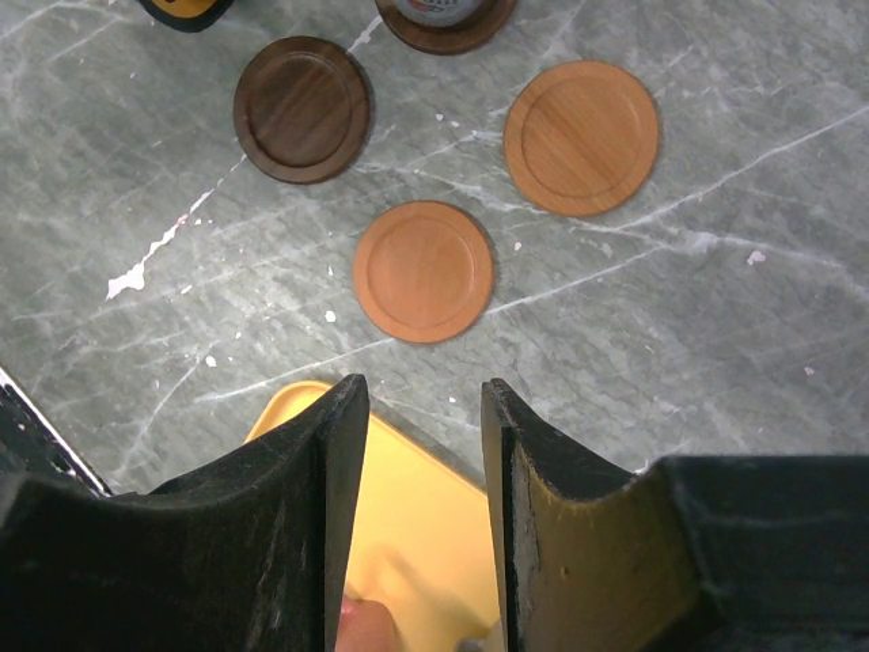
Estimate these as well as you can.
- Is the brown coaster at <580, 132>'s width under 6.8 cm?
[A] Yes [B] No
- [B]
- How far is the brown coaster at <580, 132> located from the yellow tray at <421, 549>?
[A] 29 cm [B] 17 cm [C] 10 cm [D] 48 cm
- [A]
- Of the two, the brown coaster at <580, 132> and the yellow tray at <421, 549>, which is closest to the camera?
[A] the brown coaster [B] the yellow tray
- [A]
